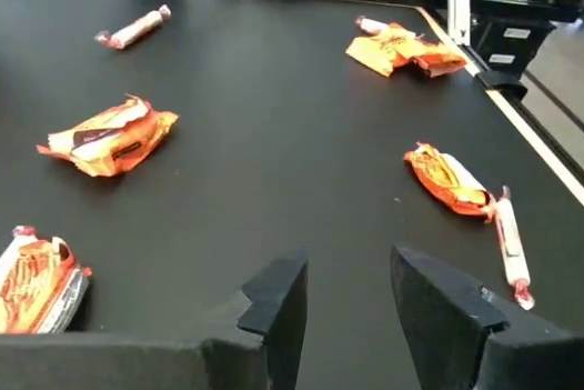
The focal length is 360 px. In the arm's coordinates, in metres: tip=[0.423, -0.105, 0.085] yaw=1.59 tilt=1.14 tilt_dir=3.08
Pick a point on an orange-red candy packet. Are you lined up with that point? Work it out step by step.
Orange-red candy packet: pixel (112, 140)
Where the gripper would land if lowered vertically: (308, 370)
Gap right in the image ≈ -0.126 m
Gap up in the image ≈ 0.116 m
Image right, in the arm's axes = (cos(yaw), sin(yaw)) = (cos(1.59), sin(1.59)) = (-0.019, 1.000)
Image up, in the arm's axes = (-sin(yaw), cos(yaw)) = (-1.000, -0.019)
Move = gap right · image right + gap up · image up = -0.126 · (-0.019, 1.000) + 0.116 · (-1.000, -0.019) = (-0.114, -0.128) m
New position = tip + move = (0.423, -0.105) + (-0.114, -0.128) = (0.309, -0.233) m
Distance to move = √((-0.114)² + (-0.128)²) = 0.171 m
Lined up (within 0.02 m)? 0.171 ≥ 0.02, so no
